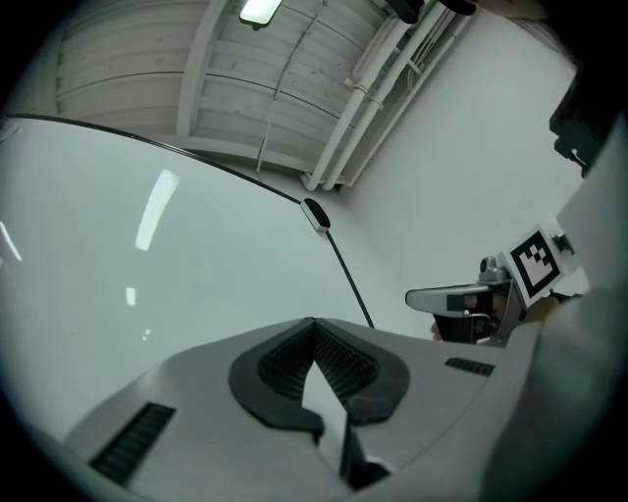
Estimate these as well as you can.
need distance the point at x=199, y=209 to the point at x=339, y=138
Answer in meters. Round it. Best guess: 1.27 meters.
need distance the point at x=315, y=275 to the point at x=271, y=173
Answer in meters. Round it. Best guess: 1.40 meters.
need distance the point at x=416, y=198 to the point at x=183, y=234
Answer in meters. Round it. Best guess: 1.40 meters.
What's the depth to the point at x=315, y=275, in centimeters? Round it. Roughly 30 centimeters from the viewpoint.
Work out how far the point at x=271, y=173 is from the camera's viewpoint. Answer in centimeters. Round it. 136 centimeters or so.
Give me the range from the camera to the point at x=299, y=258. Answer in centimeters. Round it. 30 centimeters or so.
